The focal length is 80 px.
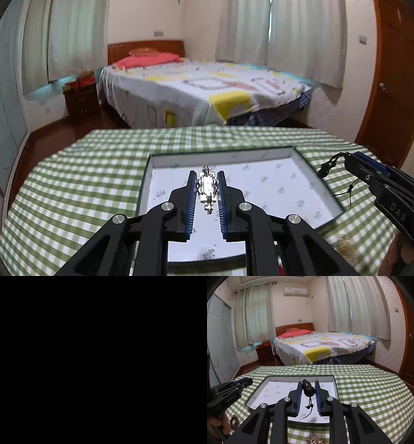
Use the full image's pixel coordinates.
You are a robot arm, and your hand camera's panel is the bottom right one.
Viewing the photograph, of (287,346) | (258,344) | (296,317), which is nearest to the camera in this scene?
(287,346)

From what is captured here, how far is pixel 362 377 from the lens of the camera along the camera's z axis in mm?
318

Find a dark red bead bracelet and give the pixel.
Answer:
(234, 423)

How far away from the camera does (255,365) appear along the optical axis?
2.013 metres

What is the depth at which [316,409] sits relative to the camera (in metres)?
0.218

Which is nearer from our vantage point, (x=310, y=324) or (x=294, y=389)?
(x=294, y=389)

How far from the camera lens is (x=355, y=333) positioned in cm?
138.0

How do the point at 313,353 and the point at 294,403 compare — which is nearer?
the point at 294,403

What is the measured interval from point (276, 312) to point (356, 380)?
8.913 ft

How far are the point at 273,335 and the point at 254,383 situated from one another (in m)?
2.133

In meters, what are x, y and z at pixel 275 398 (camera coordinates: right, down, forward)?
(-0.129, 0.134, 0.276)

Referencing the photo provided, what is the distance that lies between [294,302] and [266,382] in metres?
2.876

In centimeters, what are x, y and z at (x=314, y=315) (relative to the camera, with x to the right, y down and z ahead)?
(23.1, -176.5, 244.9)

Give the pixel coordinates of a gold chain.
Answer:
(314,440)

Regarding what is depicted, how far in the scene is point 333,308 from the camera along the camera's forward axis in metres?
1.569

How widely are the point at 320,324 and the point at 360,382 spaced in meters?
2.533

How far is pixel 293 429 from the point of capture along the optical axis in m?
0.163

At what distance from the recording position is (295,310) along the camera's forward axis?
2.266 meters

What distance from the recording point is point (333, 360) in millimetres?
648

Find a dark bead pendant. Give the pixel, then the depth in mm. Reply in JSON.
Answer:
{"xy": [308, 389], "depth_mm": 111}
